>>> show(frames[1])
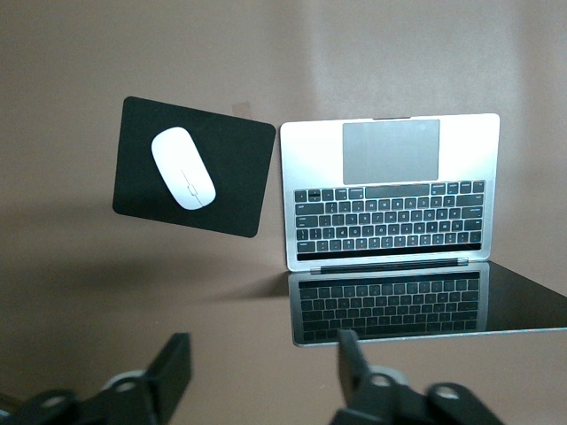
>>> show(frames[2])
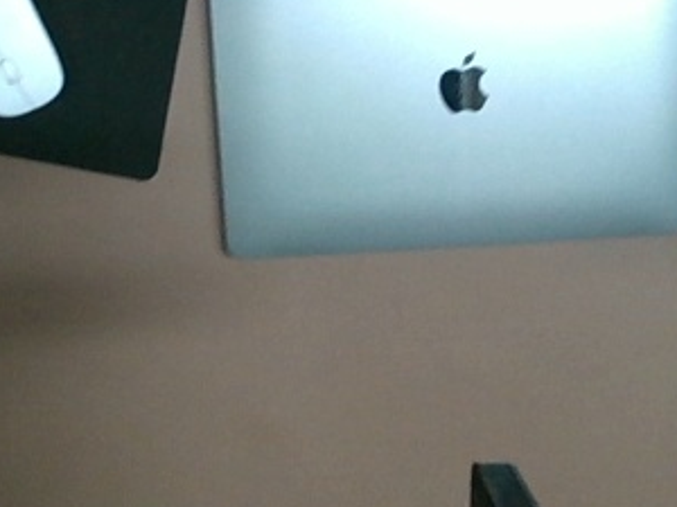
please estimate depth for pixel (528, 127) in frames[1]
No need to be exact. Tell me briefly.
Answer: It's roughly 0.48 m from the lens.
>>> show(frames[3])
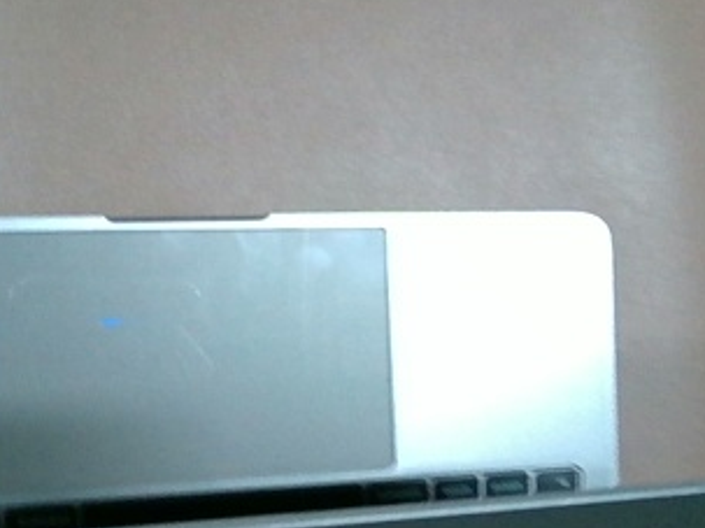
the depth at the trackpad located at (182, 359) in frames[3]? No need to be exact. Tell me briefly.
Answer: I'd estimate 0.30 m.
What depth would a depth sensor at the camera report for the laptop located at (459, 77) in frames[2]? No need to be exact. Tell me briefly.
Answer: It's roughly 0.54 m from the lens.
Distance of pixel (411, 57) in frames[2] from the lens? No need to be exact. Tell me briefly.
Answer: Maybe 0.54 m.
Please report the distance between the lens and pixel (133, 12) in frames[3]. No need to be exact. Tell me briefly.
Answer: That's 0.30 m.
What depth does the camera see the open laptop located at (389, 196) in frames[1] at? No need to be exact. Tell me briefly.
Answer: Close to 0.49 m.
